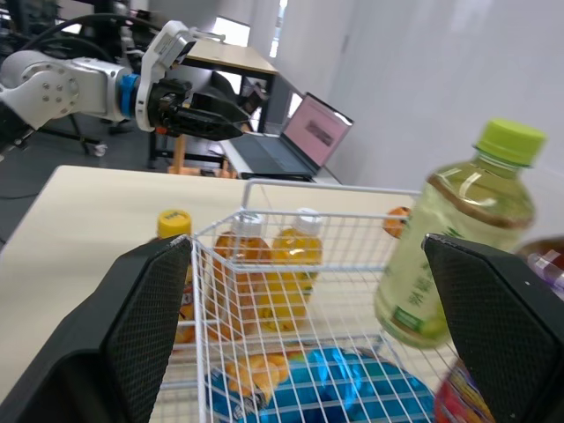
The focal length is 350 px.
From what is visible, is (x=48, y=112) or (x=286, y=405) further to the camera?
(x=48, y=112)

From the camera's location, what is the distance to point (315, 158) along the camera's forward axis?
1.160 metres

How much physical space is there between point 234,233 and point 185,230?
0.046m

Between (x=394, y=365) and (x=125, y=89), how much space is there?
1.293 feet

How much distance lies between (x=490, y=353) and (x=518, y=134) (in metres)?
0.170

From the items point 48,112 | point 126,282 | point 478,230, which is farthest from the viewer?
point 48,112

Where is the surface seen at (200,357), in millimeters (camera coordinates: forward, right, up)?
(183, -44, -77)

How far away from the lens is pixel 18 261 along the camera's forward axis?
0.452m

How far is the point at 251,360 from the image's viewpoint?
1.008 ft

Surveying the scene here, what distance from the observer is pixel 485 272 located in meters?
0.074

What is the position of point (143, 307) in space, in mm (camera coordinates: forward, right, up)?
(68, -28, -19)

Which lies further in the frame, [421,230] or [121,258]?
[421,230]

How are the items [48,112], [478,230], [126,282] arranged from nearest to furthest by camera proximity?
[126,282] < [478,230] < [48,112]

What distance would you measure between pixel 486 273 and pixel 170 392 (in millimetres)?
360

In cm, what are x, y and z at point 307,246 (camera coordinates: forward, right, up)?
(36.7, 2.6, -3.5)

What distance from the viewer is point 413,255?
0.814ft

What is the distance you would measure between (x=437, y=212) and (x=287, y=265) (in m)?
0.175

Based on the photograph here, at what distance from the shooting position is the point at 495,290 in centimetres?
7.0

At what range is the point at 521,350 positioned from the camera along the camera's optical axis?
0.207ft

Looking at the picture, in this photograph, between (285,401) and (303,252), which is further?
(303,252)

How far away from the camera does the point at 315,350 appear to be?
0.289 meters

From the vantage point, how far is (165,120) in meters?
0.399

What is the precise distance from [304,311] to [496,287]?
0.367 meters
